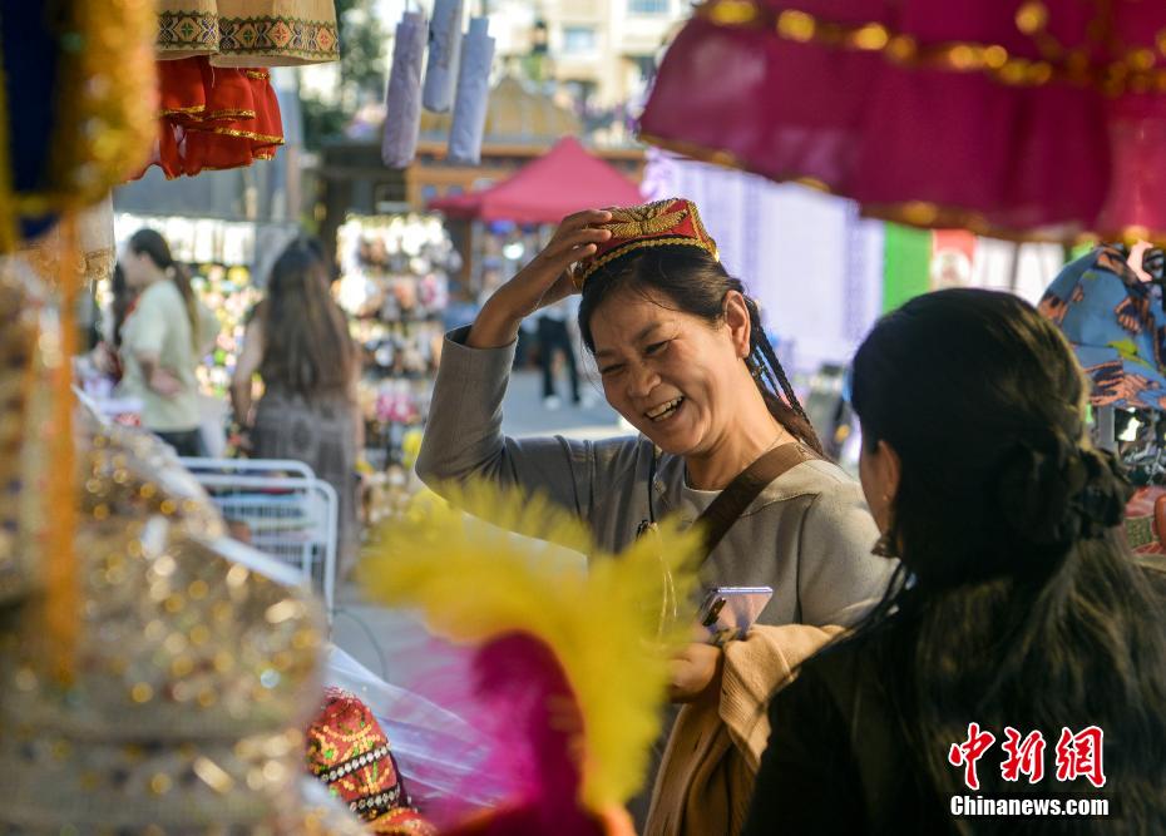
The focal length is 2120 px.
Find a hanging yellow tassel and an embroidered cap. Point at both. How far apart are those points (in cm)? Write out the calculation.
Hanging yellow tassel: pixel (64, 471), depth: about 127.2 cm
Embroidered cap: pixel (647, 233), depth: about 234.0 cm
Gap across the image: about 45.0 cm
Depth gap = 234.0 - 127.2 = 106.8 cm
Distance = sqrt(gap across the image^2 + depth gap^2) = sqrt(45.0^2 + 106.8^2) = 115.9 cm
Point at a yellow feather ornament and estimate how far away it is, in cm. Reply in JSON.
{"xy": [552, 609], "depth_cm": 139.9}
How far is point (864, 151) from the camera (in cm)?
152.2
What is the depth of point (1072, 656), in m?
1.73
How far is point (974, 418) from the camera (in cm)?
171.3
